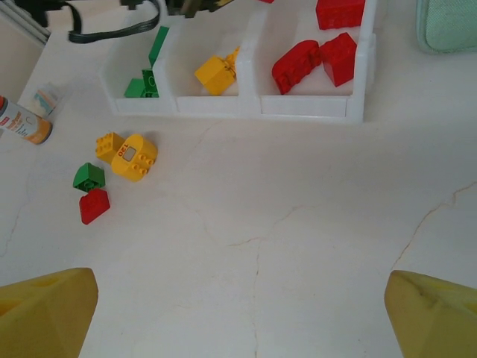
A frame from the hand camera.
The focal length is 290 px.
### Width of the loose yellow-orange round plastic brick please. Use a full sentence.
The physical width of the loose yellow-orange round plastic brick comes out to 50 mm.

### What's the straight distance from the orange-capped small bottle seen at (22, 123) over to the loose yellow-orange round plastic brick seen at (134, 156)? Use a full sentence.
A string stretched from the orange-capped small bottle to the loose yellow-orange round plastic brick would measure 290 mm.

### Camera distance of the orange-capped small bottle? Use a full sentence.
Relative to the camera, the orange-capped small bottle sits at a depth of 523 mm.

